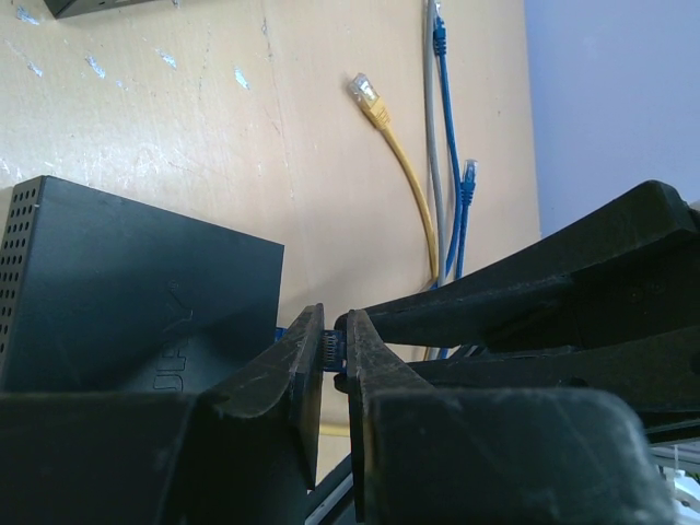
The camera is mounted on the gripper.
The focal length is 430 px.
I need to know if the point at 229,291 is closer than 30 centimeters to the camera. Answer: Yes.
The point at 450,275 vs the point at 605,407: is the first one nearer the camera? Answer: No.
Tell me the distance from the camera to the point at 294,181. Reply in plain English. Answer: The point at 294,181 appears at a camera distance of 23.8 centimeters.
